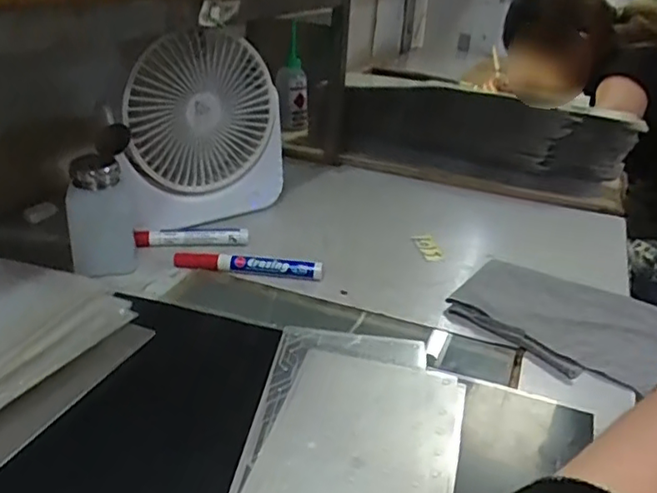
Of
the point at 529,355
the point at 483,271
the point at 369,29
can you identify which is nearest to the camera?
the point at 529,355

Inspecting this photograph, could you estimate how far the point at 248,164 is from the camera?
0.67m

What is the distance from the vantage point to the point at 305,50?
946 millimetres

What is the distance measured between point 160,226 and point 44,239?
0.405ft

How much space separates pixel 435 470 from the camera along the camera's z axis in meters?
0.36

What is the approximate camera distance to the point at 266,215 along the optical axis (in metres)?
0.70

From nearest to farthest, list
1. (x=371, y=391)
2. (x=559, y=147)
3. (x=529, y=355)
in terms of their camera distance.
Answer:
(x=371, y=391)
(x=529, y=355)
(x=559, y=147)

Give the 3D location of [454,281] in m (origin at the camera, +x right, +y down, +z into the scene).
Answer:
(0.124, 0.034, 0.592)

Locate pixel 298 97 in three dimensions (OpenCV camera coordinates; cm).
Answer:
(-4.9, -24.9, 100.7)

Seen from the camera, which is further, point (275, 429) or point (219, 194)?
point (219, 194)

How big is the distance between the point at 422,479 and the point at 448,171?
0.59 metres

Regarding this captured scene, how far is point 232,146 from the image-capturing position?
65.2 cm

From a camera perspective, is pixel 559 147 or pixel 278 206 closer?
pixel 278 206

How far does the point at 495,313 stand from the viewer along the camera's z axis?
510 millimetres

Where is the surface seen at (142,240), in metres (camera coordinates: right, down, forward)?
(-0.187, -0.006, 0.605)

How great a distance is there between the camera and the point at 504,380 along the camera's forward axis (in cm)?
46.7

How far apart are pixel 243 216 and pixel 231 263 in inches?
5.01

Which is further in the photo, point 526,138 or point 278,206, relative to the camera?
point 526,138

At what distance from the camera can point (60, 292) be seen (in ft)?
1.52

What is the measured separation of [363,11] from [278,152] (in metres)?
0.89

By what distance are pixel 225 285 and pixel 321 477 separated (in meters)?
0.25

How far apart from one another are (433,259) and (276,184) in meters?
0.21

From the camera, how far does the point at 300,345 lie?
46.7cm
